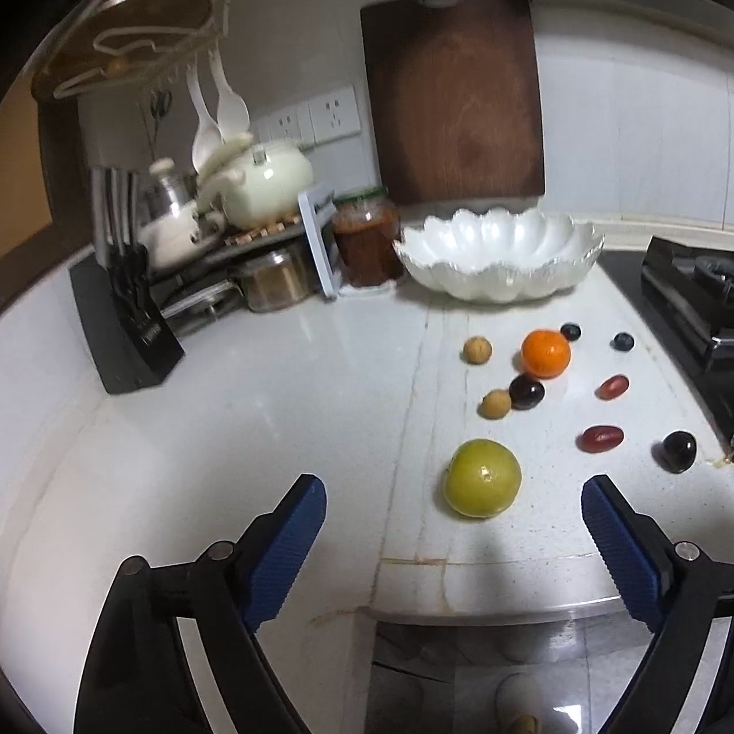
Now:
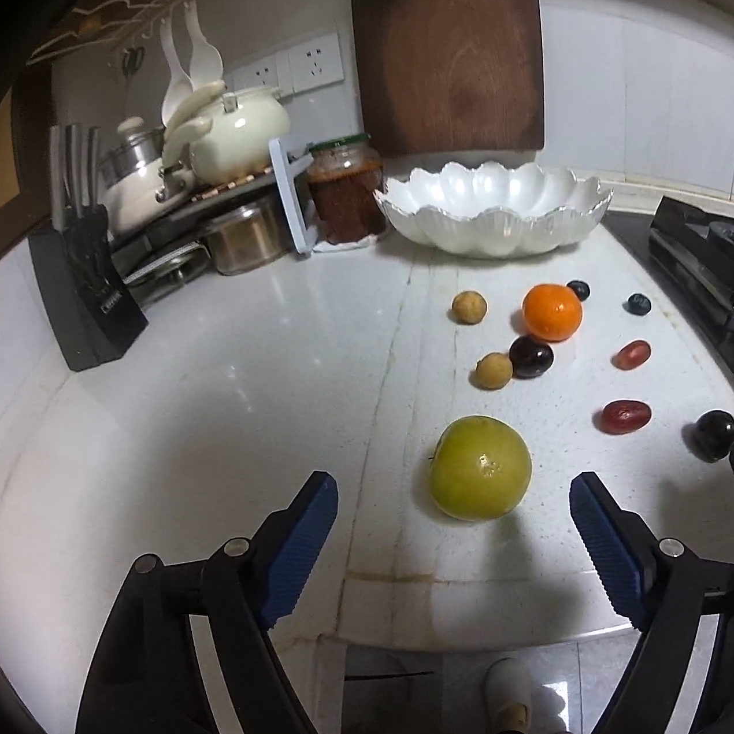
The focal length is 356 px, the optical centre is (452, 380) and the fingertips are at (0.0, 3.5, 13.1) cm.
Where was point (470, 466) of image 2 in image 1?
[474, 476]
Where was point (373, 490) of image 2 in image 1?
[400, 497]
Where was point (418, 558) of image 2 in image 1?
[436, 547]
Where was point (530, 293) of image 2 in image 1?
[527, 338]
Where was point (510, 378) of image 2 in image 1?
[509, 410]
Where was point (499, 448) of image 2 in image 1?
[496, 462]
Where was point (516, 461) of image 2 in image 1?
[509, 471]
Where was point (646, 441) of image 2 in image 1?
[619, 458]
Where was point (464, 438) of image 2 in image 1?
[470, 455]
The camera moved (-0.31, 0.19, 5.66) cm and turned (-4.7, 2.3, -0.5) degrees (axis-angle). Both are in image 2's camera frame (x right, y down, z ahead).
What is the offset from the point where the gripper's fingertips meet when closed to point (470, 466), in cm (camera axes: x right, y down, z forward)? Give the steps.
Match in image 1: (474, 476)
Lens distortion: too large to triangulate
Depth by eye ~ 13.9 cm
Right of the camera = (x - centre x) * depth / focal length = (470 - 452) * 13.9 / 356 = 0.7 cm
Down from the camera = (y - centre y) * depth / focal length = (466 - 380) * 13.9 / 356 = 3.4 cm
Offset = (right, down, depth) - fingertips = (0.7, 3.4, 13.9) - (0.0, 3.5, 13.1) = (0.7, -0.1, 0.8) cm
Between the fingers? maybe
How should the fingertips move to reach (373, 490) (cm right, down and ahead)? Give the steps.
Match in image 1: (400, 497)
Lens distortion: small
Without the rotation = (400, 497) rotated by (4.7, -2.3, 0.5) degrees = (386, 466)
Disparity in y = 466 - 490 = -24 px
Pixels from centre = 466 - 380 = 86 px
Depth = (focal length * move down - pixels from centre * move ahead) / disparity = (356 * 0.19 - 86 * 5.66) / (-24) = (67.64 - 486.76) / (-24) = -419.12 / (-24) = 17.5 cm
Right of the camera ~ -4.1 cm
Down from the camera ~ 5.7 cm
Offset = (right, down, depth) - fingertips = (-4.1, 5.7, 17.5) - (0.0, 3.5, 13.1) = (-4.1, 2.2, 4.4) cm
Between the fingers? no
